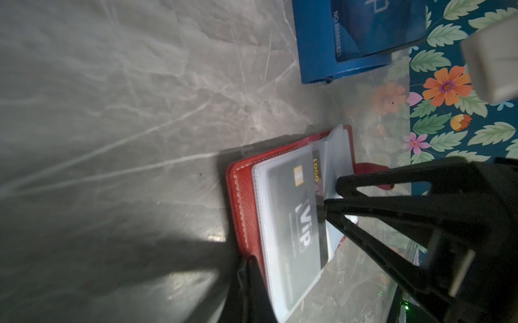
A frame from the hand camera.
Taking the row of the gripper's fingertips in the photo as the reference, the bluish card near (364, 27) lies above it.
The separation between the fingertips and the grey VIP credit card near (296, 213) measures 0.04 m.
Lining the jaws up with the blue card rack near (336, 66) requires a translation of 0.06 m to the right and 0.09 m up.
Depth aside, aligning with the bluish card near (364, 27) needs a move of 0.07 m to the right and 0.11 m up.
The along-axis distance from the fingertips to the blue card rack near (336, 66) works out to 0.07 m.
